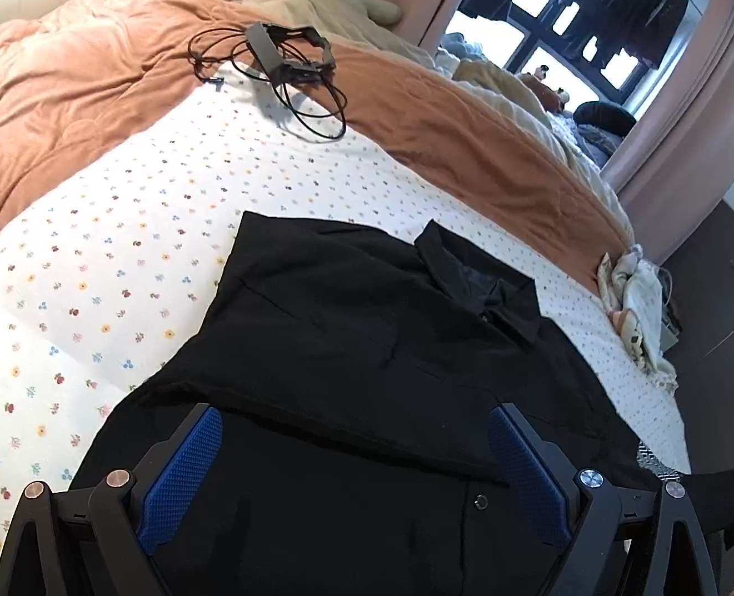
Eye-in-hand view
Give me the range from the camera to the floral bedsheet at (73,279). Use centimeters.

It's about 18.5 cm away.

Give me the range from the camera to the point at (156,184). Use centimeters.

It's about 28.6 cm away.

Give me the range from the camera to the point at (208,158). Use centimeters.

It's about 34.8 cm away.

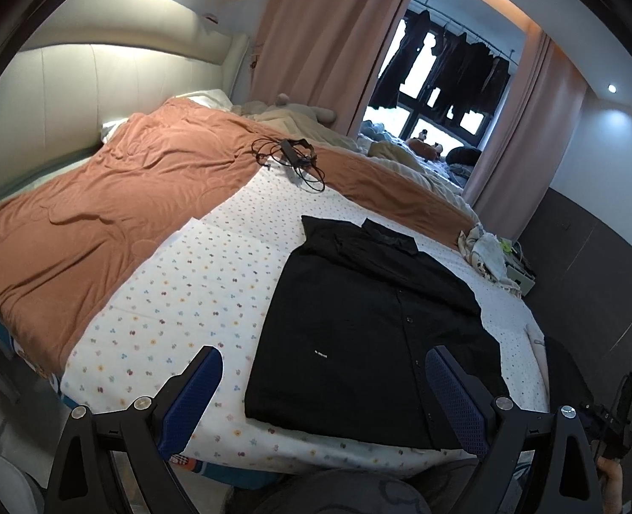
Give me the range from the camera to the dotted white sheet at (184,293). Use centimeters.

It's about 33.9 cm away.

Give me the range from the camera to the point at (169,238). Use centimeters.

It's about 41.8 cm away.

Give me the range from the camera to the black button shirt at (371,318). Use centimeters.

It's about 43.8 cm away.

